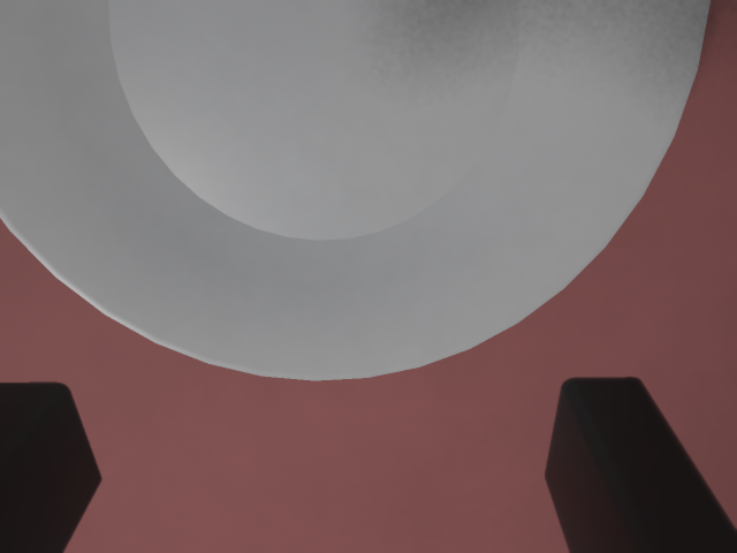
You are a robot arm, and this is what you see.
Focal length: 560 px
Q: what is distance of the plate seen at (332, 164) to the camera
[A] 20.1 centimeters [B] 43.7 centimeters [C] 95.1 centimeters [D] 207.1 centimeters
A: A
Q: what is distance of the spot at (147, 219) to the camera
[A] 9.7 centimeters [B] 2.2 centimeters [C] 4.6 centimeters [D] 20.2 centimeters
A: D
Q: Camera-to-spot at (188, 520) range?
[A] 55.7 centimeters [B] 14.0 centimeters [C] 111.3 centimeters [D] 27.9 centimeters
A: D
